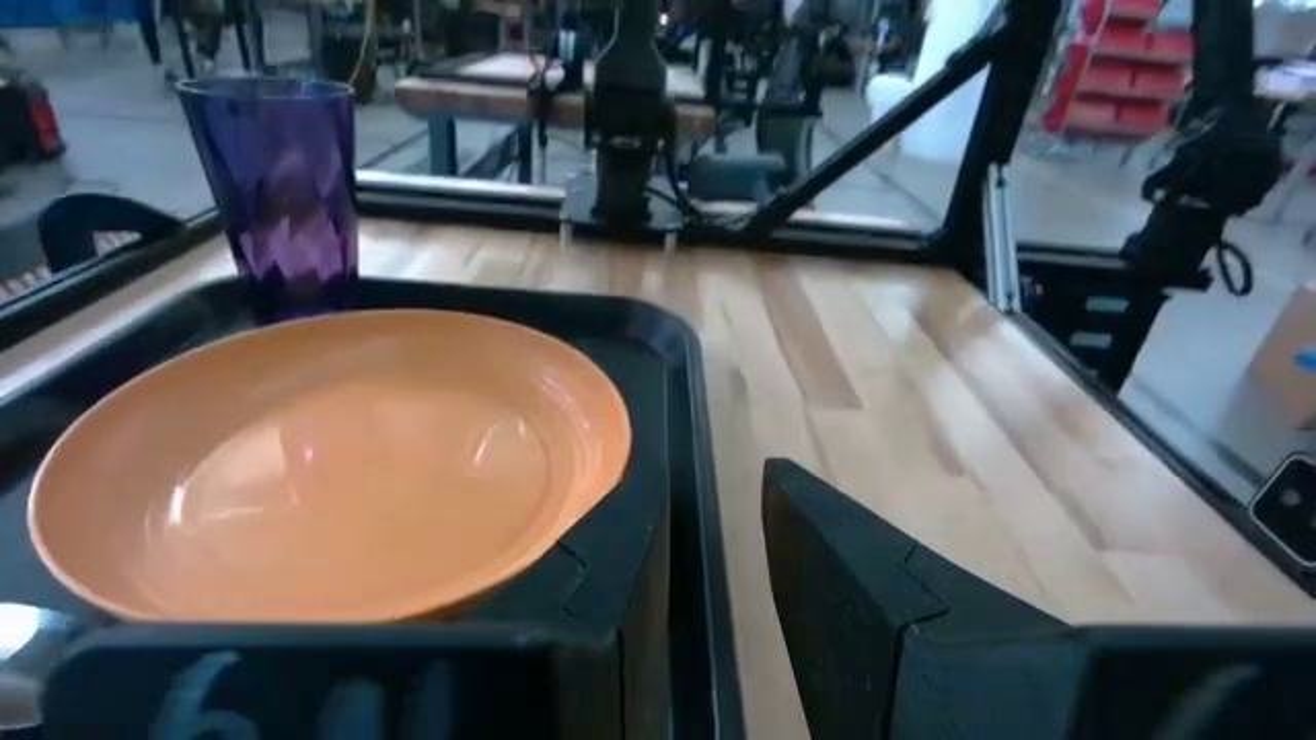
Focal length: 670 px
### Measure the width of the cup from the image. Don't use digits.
Eight centimetres.

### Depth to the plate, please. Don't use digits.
Thirty-two centimetres.

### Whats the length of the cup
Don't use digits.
Thirteen centimetres.

